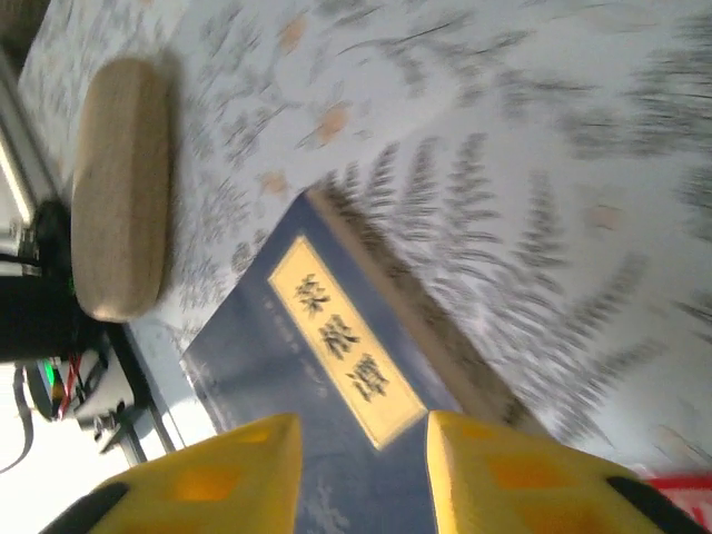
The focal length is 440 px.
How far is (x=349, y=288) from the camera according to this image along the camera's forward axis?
7.10 inches

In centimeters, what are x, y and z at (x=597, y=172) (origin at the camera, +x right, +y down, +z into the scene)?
(8.2, -3.2, 14.8)

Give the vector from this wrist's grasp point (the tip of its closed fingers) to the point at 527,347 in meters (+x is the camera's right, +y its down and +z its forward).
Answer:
(0.060, -0.006, 0.064)

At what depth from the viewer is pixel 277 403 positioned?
0.205 metres

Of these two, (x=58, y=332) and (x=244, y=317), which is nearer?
(x=244, y=317)

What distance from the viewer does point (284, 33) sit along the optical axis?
22.7 cm

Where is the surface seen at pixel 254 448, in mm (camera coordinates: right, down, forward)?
(-18, 31, 74)

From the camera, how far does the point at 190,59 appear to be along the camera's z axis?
267mm

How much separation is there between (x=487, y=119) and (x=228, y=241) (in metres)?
0.150

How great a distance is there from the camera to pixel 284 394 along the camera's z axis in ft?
0.663

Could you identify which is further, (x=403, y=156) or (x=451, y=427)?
(x=403, y=156)

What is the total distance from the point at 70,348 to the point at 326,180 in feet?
0.756

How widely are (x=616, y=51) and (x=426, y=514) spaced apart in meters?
0.178

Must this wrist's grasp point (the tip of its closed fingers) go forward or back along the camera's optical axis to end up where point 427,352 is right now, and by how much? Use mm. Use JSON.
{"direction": "forward", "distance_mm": 71}

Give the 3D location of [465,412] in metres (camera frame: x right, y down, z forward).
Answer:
(0.037, 0.051, 0.151)

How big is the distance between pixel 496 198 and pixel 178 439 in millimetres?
227

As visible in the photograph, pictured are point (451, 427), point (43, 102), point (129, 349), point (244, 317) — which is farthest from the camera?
point (43, 102)

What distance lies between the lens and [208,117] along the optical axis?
0.255m

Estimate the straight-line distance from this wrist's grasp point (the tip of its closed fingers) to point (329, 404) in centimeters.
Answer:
9.8

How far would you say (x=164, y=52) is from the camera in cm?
28.2

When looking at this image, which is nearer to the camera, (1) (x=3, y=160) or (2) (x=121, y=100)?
(2) (x=121, y=100)

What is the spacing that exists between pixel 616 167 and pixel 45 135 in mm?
429

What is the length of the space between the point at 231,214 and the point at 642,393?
20.5cm

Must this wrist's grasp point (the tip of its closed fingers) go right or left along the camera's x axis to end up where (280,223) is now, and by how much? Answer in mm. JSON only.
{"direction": "left", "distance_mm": 38}

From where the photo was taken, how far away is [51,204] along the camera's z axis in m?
0.343

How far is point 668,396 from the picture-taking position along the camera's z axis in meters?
0.135

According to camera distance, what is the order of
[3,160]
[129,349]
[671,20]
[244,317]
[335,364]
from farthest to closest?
[3,160] → [129,349] → [244,317] → [335,364] → [671,20]
